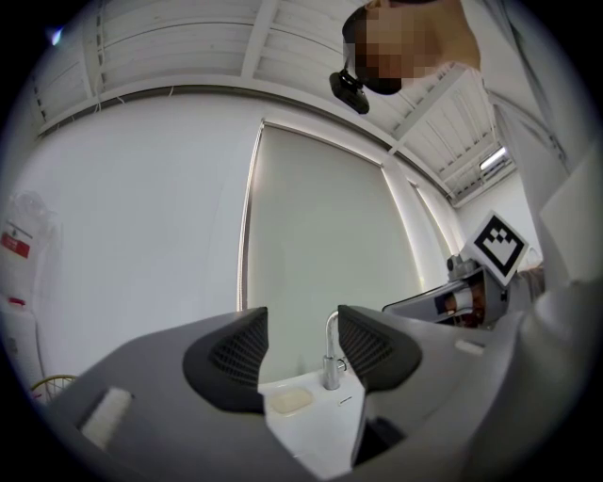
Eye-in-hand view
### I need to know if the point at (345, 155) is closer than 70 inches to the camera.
yep

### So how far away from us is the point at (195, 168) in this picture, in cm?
50.6 centimeters

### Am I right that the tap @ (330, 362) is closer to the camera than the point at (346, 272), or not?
yep

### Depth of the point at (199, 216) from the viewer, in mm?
442 millimeters

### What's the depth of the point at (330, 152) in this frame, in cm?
124.0 centimeters

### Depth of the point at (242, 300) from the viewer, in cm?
48.4 centimeters

